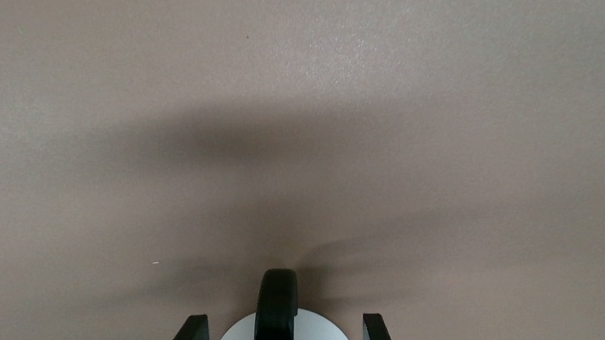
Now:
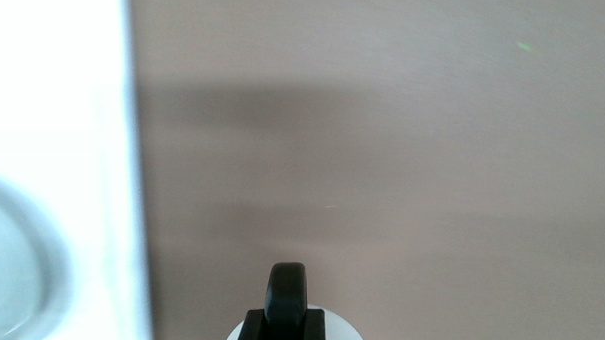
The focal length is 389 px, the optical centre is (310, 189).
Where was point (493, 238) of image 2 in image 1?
[382, 255]
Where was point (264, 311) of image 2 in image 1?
on the gripper
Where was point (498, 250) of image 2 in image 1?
[394, 270]
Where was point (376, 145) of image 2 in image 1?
[184, 168]
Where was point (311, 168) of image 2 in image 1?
[110, 218]
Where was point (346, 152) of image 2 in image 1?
[148, 187]
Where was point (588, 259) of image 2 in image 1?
[518, 254]
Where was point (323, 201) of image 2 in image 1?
[142, 258]
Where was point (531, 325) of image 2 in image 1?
out of view
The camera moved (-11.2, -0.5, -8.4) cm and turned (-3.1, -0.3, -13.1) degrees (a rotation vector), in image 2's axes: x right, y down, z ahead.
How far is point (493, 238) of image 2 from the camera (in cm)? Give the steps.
Match in image 1: (382, 255)
Lens distortion: small
Without the rotation = (382, 255) rotated by (3.1, 0.3, 13.1) degrees = (369, 248)
Shift in x = 369 - 493 = -124 px
Pixels from centre = 369 - 310 = 59 px
Depth = (focal length * move right - pixels from centre * move ahead) / shift = (389 * (-11.2) - 59 * (-8.4)) / (-124) = (-4356.8 - (-495.6)) / (-124) = -3861.2 / (-124) = 31.1 cm
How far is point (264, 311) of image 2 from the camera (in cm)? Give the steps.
Match in image 1: it moves with the camera, so can't triangulate
Estimated depth ~ 15.6 cm
